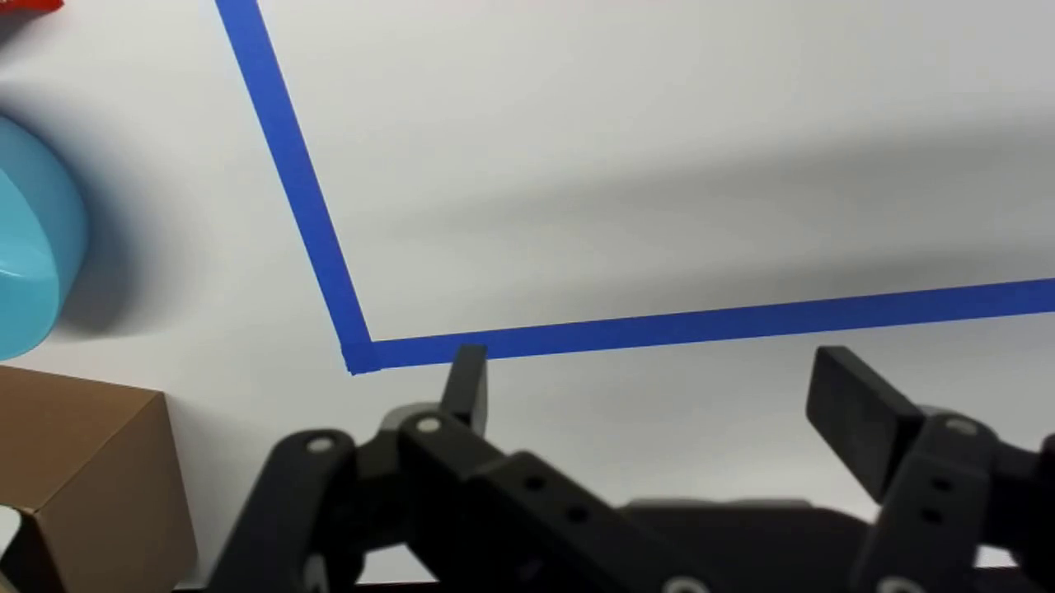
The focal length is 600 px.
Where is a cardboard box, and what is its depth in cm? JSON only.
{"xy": [89, 466], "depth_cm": 38.2}
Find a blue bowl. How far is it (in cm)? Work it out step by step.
Location: (42, 207)
Edge pixels: (44, 144), (44, 338)
Span in the image = 338 - 144 = 194 px
True span ≈ 11.5 cm
Distance = focal length × true span / span in the image = 600 × 11.5 / 194 = 35.6 cm
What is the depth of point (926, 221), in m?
0.331
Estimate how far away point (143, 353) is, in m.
0.427
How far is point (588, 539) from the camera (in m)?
0.080
